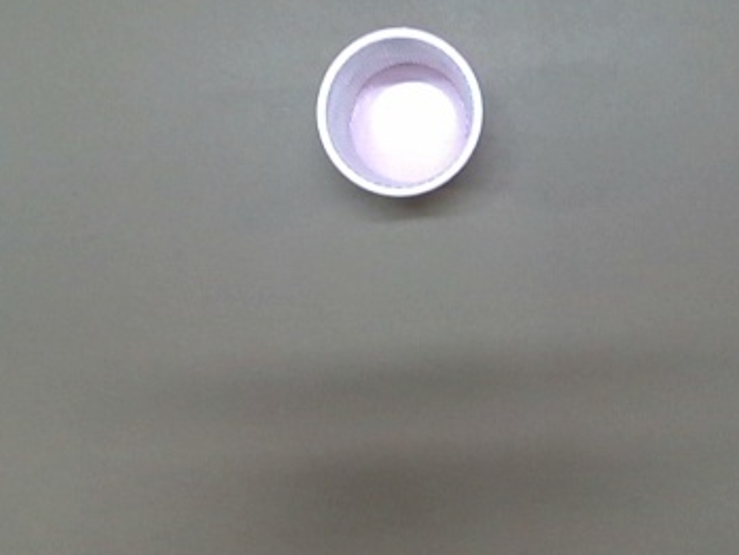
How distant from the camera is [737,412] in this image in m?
0.54

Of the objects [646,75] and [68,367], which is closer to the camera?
[646,75]

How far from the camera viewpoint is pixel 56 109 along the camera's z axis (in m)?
0.56

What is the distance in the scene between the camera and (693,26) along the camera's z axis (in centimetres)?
51.7

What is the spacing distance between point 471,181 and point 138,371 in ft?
0.87

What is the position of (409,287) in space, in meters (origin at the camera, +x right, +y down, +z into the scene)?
(0.028, 0.007, 0.553)

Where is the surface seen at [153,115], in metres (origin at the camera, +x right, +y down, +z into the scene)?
(-0.144, -0.108, 0.555)

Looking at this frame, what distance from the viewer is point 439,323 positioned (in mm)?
554

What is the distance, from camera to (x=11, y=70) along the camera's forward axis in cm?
56.1

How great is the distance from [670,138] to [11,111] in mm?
439

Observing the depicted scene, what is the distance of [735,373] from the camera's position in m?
0.54

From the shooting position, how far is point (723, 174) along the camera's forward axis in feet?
1.73

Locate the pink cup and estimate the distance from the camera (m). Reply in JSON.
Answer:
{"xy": [397, 113], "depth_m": 0.530}

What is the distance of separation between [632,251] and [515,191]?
0.09 meters

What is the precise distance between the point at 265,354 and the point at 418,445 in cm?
12.2

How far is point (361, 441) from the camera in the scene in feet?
1.86
